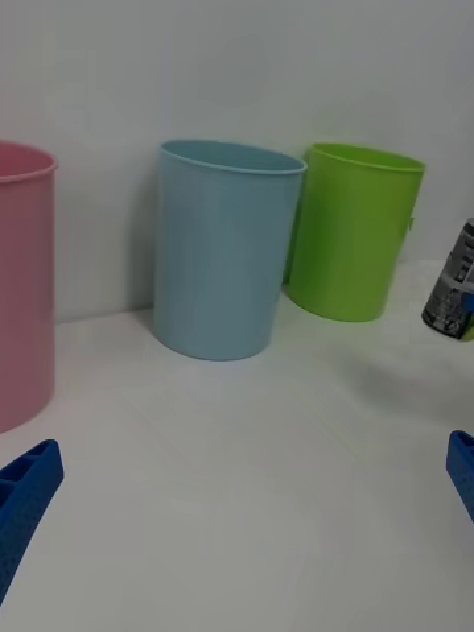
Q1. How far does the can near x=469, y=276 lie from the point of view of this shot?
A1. 44.1cm

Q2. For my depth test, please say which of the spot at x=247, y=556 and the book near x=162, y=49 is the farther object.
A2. not in this picture

